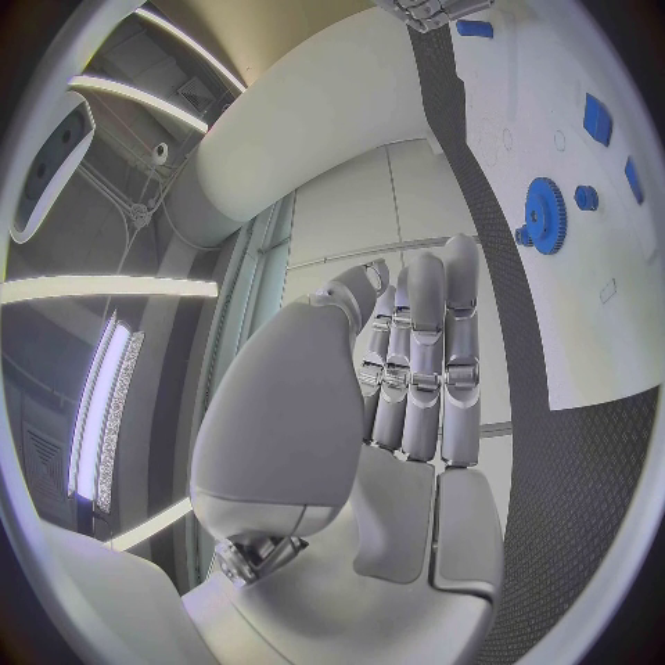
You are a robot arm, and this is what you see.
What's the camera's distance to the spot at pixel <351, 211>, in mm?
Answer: 1234
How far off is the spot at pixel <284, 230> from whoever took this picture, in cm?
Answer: 196.3
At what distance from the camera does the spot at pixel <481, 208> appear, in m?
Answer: 0.248
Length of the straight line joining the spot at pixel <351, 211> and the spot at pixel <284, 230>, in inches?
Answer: 40.4
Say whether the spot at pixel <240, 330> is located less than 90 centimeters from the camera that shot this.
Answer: no
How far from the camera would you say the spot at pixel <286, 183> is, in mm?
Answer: 1282
